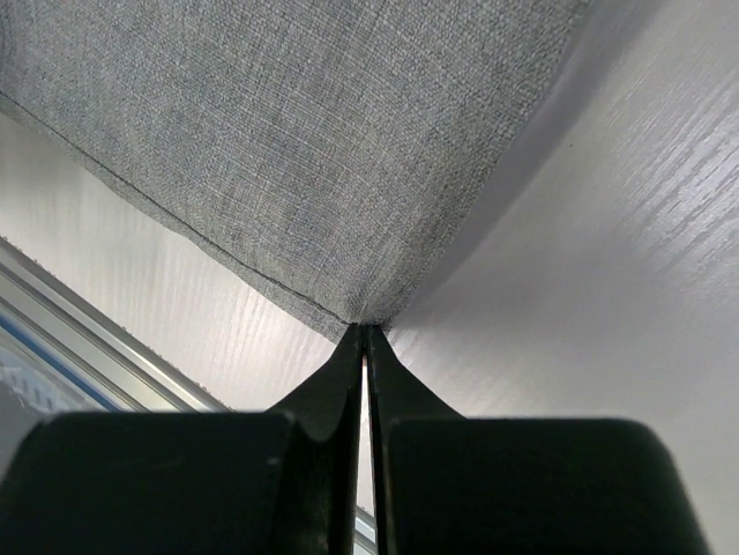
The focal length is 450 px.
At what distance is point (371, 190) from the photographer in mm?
131

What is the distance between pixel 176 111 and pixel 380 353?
0.105 m

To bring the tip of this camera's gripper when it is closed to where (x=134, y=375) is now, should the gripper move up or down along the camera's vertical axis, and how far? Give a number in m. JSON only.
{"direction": "down", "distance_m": 0.035}

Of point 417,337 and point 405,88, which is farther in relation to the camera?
point 417,337

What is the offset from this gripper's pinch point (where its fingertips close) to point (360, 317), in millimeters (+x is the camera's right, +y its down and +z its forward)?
(-1, -4, 3)

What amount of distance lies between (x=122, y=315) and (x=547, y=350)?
19.4 cm

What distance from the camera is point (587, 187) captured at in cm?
10.8

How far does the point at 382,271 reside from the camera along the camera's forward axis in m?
0.140

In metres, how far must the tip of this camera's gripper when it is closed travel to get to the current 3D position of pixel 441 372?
0.030

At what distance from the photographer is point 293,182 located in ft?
0.462

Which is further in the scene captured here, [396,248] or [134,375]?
[134,375]

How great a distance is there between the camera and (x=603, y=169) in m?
0.105

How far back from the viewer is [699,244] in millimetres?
104

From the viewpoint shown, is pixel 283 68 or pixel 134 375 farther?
pixel 134 375

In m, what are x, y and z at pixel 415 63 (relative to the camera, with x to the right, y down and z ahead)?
(0.011, -0.053, 0.112)

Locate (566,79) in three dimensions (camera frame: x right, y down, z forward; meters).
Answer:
(0.044, -0.044, 0.100)

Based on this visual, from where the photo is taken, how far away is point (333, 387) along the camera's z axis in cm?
9.0

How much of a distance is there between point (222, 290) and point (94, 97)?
8.2 centimetres

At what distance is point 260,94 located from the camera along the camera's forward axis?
132 mm

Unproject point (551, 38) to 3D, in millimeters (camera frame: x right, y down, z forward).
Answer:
(39, -52, 98)

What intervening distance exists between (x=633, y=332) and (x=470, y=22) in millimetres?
88

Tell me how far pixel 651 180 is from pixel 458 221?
4.6cm

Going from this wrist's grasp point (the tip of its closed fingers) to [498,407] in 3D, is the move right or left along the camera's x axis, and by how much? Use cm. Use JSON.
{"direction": "right", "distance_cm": 4.5}

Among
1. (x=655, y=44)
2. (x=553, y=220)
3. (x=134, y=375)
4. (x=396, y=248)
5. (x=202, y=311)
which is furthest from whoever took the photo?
(x=134, y=375)

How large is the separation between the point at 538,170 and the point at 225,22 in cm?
9.6

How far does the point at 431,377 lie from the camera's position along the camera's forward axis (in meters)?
0.155

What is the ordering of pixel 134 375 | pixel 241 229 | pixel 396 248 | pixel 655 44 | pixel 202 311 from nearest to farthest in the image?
pixel 655 44, pixel 396 248, pixel 241 229, pixel 202 311, pixel 134 375
